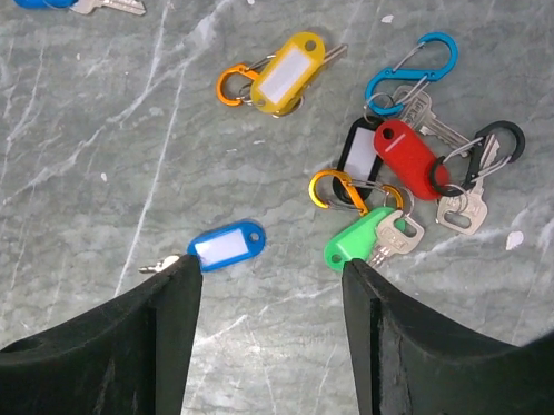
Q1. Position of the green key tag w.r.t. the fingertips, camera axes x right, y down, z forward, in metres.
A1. (0.038, 0.000, 0.090)

